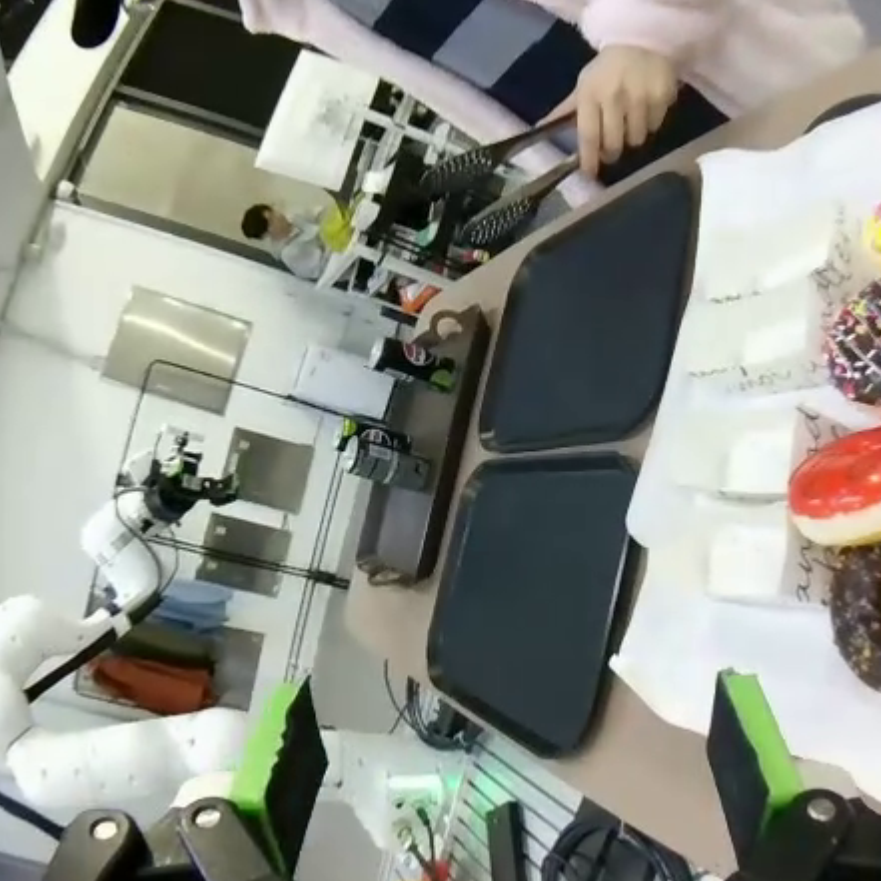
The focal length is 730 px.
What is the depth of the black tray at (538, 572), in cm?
66.0
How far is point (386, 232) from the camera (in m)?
2.716
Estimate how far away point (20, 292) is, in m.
3.575
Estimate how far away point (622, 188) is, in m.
0.674
